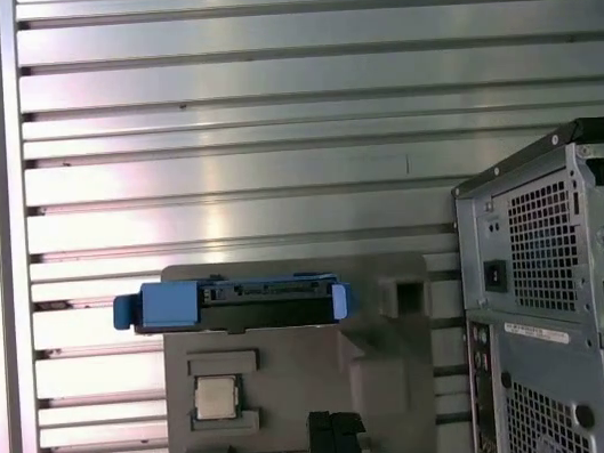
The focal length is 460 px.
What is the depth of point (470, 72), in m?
0.391
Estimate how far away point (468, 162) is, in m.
0.387
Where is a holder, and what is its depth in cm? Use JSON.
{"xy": [386, 367], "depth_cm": 37.1}
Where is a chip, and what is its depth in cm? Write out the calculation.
Pixel: (214, 396)
Edges: (194, 399), (238, 397)
Span in pixels = √((238 - 194)² + (399 - 397)²) = 44 px
Physical span ≈ 3.5 cm
Depth = focal length × physical span / span in pixels = 460 × 3.5 / 44 = 36.6 cm
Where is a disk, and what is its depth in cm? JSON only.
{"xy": [232, 302], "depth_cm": 22.2}
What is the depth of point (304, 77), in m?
0.388
